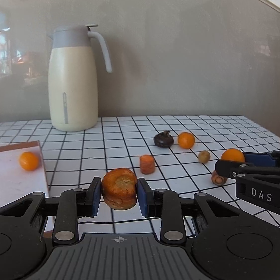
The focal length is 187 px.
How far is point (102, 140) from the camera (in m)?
0.436
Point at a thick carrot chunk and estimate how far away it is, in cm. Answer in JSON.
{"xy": [119, 189], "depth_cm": 13.0}
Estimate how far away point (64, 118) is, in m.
0.454
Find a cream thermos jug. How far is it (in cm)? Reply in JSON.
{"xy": [72, 80], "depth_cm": 42.6}
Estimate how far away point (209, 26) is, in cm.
52.3
